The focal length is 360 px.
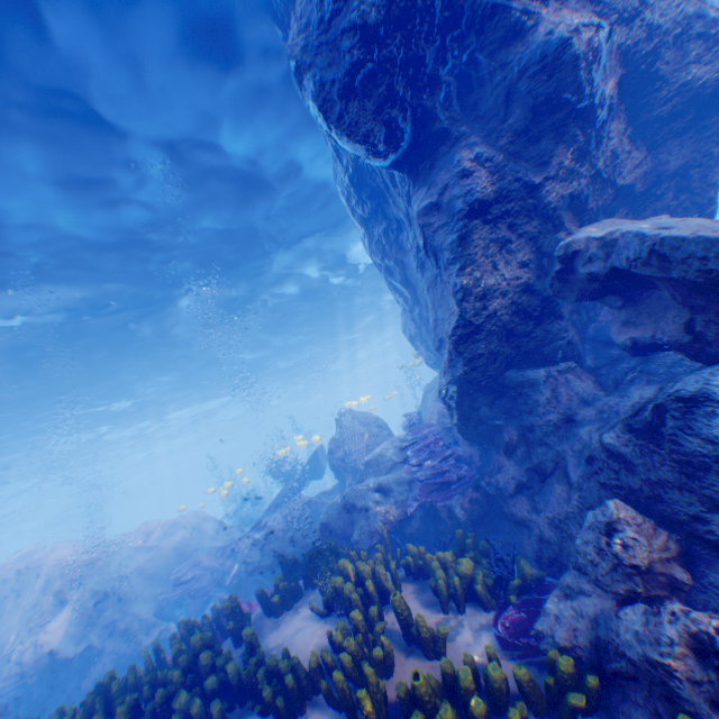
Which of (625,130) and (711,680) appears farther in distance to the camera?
(625,130)

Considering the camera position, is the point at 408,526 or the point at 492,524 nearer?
the point at 492,524

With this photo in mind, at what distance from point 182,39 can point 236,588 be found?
16004 millimetres

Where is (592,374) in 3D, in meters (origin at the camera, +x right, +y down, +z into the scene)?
(4.36, 0.28, 6.72)

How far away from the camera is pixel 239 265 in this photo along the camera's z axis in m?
15.9

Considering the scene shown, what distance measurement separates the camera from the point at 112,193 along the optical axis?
9.95m

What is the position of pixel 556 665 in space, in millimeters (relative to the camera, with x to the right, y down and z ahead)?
(1956, 3037, 3566)

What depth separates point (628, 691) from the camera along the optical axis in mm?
3283

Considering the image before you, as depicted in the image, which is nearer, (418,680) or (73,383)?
(418,680)

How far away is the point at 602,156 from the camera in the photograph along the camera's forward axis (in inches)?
238

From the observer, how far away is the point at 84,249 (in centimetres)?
1134

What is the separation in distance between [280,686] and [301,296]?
19243 millimetres

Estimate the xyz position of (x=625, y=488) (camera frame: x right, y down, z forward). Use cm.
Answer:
(324, 157, 438)

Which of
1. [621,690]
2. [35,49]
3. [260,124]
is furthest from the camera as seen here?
[260,124]

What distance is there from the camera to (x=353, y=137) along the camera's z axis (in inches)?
226

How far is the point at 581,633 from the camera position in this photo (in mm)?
3748

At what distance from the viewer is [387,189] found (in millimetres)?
9297

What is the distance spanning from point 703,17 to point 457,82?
3953 millimetres

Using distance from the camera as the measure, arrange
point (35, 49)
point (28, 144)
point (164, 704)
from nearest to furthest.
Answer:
point (164, 704)
point (35, 49)
point (28, 144)

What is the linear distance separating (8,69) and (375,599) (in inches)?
441

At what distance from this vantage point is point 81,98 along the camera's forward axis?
24.8 ft

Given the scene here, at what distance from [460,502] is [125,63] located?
444 inches

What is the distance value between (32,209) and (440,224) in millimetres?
10517
